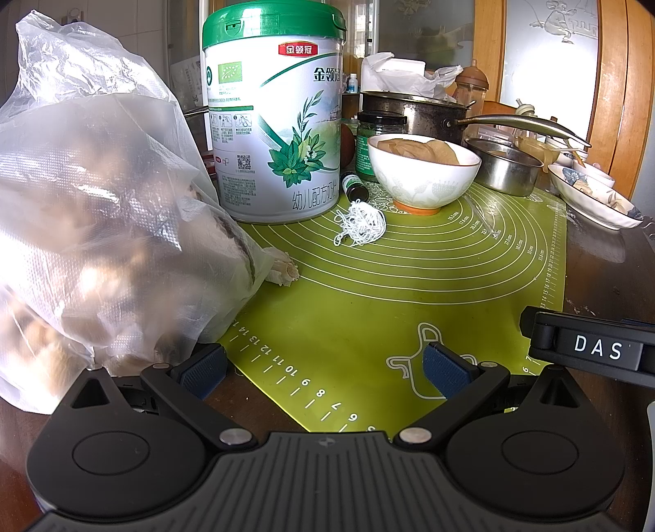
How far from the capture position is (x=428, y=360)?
0.132m

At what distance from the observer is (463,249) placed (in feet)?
0.806

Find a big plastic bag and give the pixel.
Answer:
(94, 228)

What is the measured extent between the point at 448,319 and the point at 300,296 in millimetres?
95

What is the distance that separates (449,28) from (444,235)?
145.8 centimetres

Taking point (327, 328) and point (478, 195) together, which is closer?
point (327, 328)

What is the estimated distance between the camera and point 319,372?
151 mm

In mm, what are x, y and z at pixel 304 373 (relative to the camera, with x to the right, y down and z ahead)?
(-11, 50, 151)

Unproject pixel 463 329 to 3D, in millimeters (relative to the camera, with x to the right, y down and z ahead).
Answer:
(85, 33, 173)

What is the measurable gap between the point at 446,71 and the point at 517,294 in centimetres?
54.3

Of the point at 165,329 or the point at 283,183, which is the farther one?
the point at 283,183

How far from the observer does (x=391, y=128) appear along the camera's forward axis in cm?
32.4

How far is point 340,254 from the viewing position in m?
0.234

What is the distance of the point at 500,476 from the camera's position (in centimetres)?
4.3

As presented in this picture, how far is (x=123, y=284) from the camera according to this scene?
10.0 cm

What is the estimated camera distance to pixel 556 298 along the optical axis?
19.6 cm

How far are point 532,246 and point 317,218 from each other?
8.60 inches

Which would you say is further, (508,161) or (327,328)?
(508,161)
